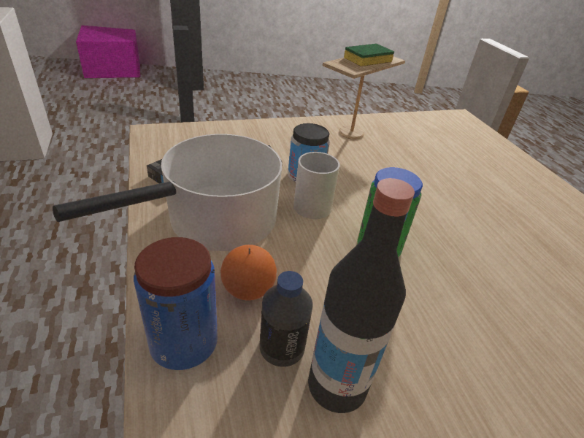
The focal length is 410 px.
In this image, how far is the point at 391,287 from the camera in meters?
0.37

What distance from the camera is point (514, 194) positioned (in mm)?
908

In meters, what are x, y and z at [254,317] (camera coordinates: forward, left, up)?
(0.588, 0.054, -0.142)

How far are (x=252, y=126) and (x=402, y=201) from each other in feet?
2.58

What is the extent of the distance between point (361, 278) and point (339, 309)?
0.139 feet

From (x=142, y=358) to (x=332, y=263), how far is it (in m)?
0.32

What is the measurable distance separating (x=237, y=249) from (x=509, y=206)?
61.2cm

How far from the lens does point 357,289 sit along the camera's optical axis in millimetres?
373

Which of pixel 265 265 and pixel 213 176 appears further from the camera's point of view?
pixel 213 176

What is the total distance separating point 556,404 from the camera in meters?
0.53

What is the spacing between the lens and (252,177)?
810 millimetres

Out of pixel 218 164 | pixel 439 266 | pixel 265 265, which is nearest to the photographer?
pixel 265 265

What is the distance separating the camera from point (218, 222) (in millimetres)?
647

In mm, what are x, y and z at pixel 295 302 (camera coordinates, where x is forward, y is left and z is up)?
(475, -4, -97)

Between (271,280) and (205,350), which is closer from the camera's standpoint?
(205,350)

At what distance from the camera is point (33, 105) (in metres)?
2.27

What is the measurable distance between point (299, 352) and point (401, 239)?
0.866ft

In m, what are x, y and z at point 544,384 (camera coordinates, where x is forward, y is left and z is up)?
(0.546, -0.336, -0.220)

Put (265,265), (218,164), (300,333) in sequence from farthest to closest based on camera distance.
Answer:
(218,164)
(265,265)
(300,333)

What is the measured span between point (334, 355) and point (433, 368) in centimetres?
19.8

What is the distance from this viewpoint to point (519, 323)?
62.4 cm

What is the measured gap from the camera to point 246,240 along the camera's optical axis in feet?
2.26
